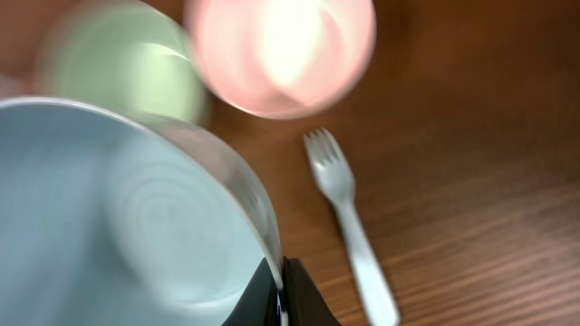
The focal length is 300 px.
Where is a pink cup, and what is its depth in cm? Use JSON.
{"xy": [283, 51], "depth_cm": 24.5}
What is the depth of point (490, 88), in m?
0.22
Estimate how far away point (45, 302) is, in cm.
11.2
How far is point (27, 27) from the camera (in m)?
0.29
